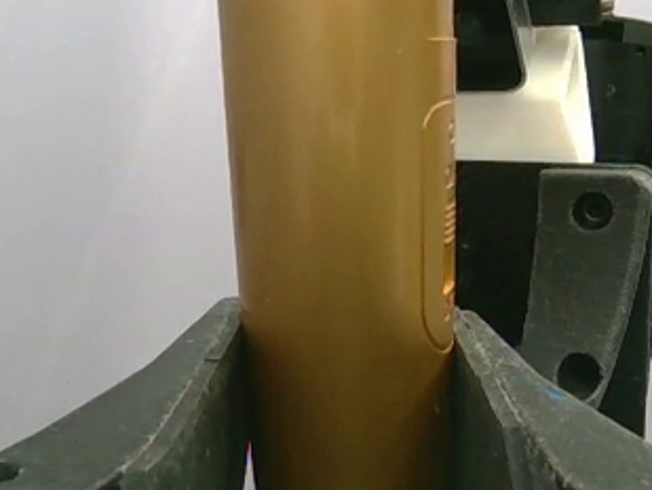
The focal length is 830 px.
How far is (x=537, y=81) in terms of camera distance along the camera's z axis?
18.4 cm

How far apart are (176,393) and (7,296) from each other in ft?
2.275

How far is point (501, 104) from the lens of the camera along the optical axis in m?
0.186

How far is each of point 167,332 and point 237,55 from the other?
0.605 meters

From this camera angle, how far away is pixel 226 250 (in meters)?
0.681

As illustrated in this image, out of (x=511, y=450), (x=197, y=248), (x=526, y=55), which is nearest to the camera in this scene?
(x=511, y=450)

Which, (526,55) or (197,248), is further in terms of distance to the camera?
(197,248)

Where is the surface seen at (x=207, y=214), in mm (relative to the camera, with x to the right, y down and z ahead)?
(-96, -25, 685)

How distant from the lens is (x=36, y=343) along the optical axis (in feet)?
2.404

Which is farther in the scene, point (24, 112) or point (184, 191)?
point (24, 112)

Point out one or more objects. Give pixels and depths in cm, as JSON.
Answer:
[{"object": "gold-bronze microphone", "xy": [334, 241], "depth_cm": 11.1}]

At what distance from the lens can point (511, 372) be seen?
0.108m

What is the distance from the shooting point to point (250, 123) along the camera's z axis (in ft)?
0.365

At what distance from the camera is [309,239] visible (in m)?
0.112

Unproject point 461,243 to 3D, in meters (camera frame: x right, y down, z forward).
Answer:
(0.031, 0.000, 0.188)

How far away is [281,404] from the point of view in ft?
0.401

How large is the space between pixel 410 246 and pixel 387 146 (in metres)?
0.015
